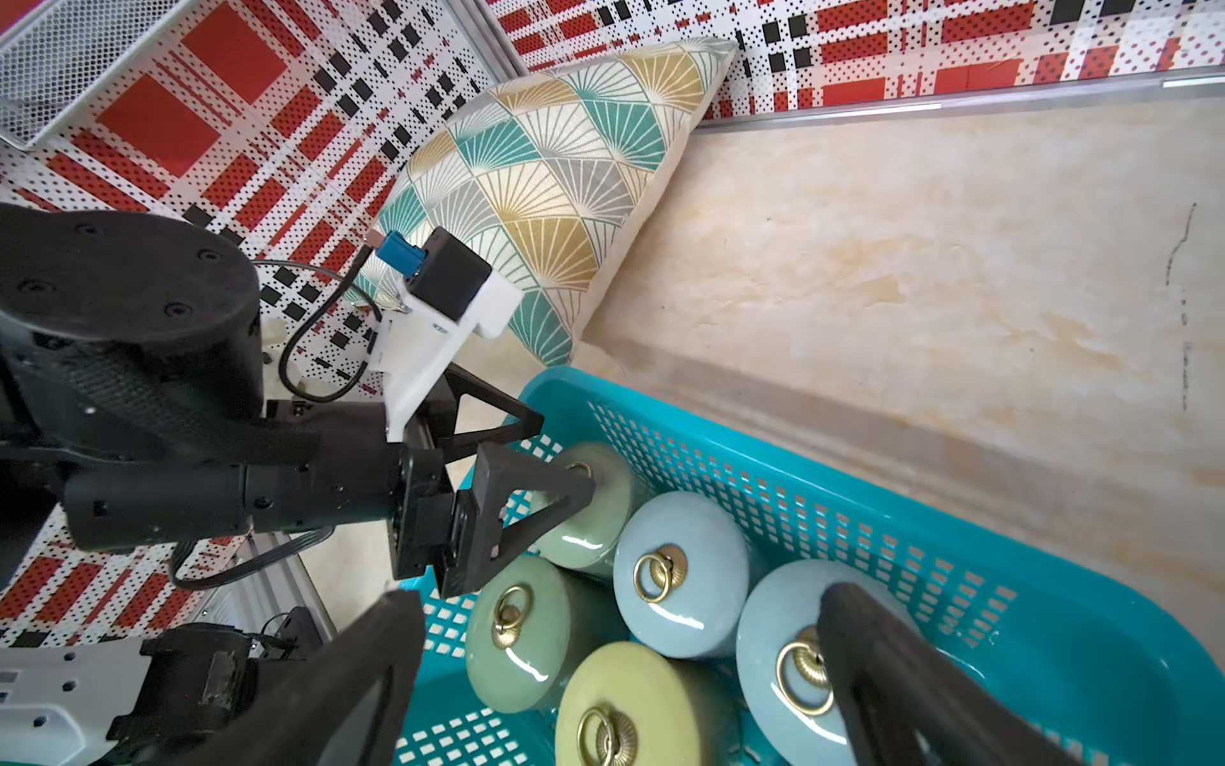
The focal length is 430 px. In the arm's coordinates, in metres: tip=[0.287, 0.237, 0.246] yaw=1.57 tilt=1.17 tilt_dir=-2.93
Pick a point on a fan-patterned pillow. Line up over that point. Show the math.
Fan-patterned pillow: at (542, 173)
Going straight down, the gripper lands at: (756, 679)
Gap right in the picture ≈ -0.120 m
Gap up in the picture ≈ 0.391 m
Picture right, in the arm's axes = (cos(yaw), sin(yaw)) = (cos(1.57), sin(1.57)) = (0.001, 1.000)
Picture up, in the arm's axes = (-sin(yaw), cos(yaw)) = (-1.000, 0.001)
Move = gap right · picture right + gap up · picture up = -0.120 · (0.001, 1.000) + 0.391 · (-1.000, 0.001) = (-0.391, -0.120) m
Target = tip + move = (0.287, 0.237) + (-0.391, -0.120) = (-0.104, 0.117) m
Distance to move = √((-0.391)² + (-0.120)²) = 0.409 m
Already lined up (within 0.02 m)? 0.409 ≥ 0.02, so no
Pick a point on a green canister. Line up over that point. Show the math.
Green canister: at (546, 615)
Going straight down, the gripper lands at: (756, 679)
Gap right in the picture ≈ -0.120 m
Gap up in the picture ≈ 0.034 m
Picture right, in the arm's axes = (cos(yaw), sin(yaw)) = (cos(1.57), sin(1.57)) = (0.001, 1.000)
Picture up, in the arm's axes = (-sin(yaw), cos(yaw)) = (-1.000, 0.001)
Move = gap right · picture right + gap up · picture up = -0.120 · (0.001, 1.000) + 0.034 · (-1.000, 0.001) = (-0.034, -0.120) m
Target = tip + move = (0.287, 0.237) + (-0.034, -0.120) = (0.253, 0.117) m
Distance to move = √((-0.034)² + (-0.120)²) = 0.125 m
Already lined up (within 0.02 m)? 0.125 ≥ 0.02, so no
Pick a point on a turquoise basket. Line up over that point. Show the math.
Turquoise basket: at (1074, 650)
Going straight down, the gripper lands at: (756, 679)
Gap right in the picture ≈ 0.121 m
Gap up in the picture ≈ 0.006 m
Picture right, in the arm's axes = (cos(yaw), sin(yaw)) = (cos(1.57), sin(1.57)) = (0.001, 1.000)
Picture up, in the arm's axes = (-sin(yaw), cos(yaw)) = (-1.000, 0.001)
Move = gap right · picture right + gap up · picture up = 0.121 · (0.001, 1.000) + 0.006 · (-1.000, 0.001) = (-0.006, 0.121) m
Target = tip + move = (0.287, 0.237) + (-0.006, 0.121) = (0.281, 0.358) m
Distance to move = √((-0.006)² + 0.121²) = 0.121 m
Already lined up (within 0.02 m)? 0.121 ≥ 0.02, so no
